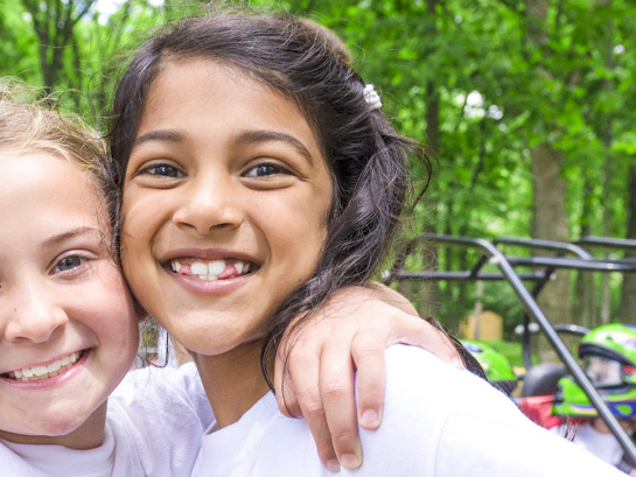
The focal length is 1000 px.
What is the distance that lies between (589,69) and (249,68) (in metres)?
8.16

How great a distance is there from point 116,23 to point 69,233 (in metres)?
15.6

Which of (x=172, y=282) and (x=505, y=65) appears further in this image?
(x=505, y=65)

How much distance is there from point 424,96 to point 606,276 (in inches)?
736

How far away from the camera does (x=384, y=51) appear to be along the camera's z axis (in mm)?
8333

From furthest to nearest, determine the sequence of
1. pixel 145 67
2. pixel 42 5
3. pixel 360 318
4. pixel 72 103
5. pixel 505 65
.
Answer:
pixel 42 5, pixel 505 65, pixel 72 103, pixel 145 67, pixel 360 318

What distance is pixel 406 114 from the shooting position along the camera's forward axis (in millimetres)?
10558

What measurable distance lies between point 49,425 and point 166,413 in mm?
346

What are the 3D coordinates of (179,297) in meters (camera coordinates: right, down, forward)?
(-0.20, 0.09, 1.42)

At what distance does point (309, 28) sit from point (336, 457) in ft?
2.33

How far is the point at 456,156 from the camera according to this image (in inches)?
441

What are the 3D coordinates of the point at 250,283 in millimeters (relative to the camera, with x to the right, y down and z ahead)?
(-98, 64, 1398)

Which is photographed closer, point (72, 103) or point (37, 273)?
point (37, 273)

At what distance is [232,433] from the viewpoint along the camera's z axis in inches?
56.4

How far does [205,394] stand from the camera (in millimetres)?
1785

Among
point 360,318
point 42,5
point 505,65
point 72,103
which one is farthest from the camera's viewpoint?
point 42,5

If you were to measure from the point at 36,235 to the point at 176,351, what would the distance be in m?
0.72

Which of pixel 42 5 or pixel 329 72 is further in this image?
pixel 42 5

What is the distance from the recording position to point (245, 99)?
1.42 meters

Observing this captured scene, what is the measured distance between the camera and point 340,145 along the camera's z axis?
155 cm

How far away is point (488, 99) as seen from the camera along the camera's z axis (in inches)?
359

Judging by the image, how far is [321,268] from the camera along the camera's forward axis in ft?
4.87

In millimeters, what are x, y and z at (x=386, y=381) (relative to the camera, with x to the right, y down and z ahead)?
(75, 161, 1124)
